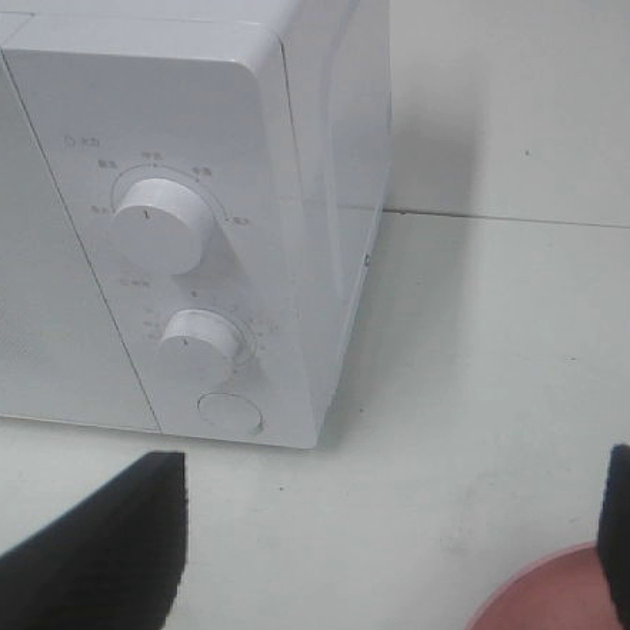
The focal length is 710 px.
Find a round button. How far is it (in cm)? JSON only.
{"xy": [230, 413], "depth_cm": 39.4}
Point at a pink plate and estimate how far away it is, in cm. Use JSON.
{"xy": [547, 629], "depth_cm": 34.6}
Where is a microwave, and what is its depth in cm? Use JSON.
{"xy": [163, 167], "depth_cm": 28.0}
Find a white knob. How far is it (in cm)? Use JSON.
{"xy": [163, 225], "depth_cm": 28.0}
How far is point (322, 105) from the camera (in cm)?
34.3
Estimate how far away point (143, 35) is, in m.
0.258
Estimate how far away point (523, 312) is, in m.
0.509
